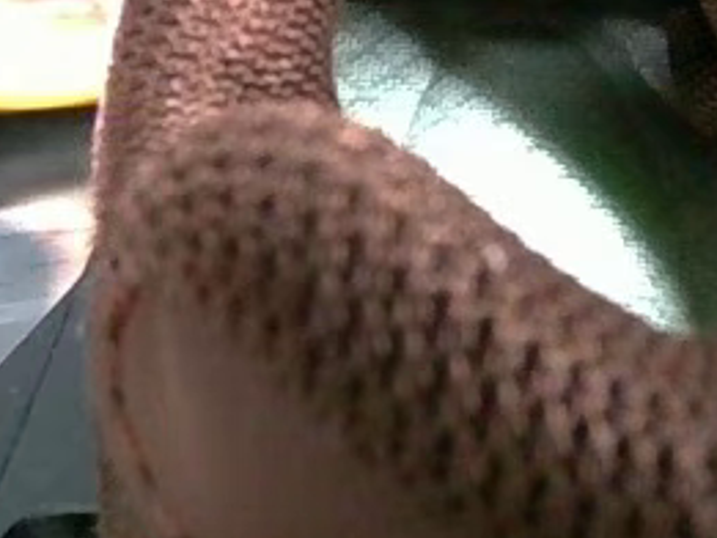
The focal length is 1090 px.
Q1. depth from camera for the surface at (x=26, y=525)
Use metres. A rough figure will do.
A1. 0.07 metres from the camera.

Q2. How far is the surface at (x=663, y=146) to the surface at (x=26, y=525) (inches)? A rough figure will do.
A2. That's roughly 2 inches.

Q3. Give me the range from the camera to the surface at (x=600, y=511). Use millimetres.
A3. About 48 millimetres.

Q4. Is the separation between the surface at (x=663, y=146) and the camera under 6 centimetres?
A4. no

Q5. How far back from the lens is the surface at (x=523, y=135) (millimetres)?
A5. 82 millimetres from the camera.

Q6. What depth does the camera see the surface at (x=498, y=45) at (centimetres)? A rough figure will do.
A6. Looks like 8 centimetres.

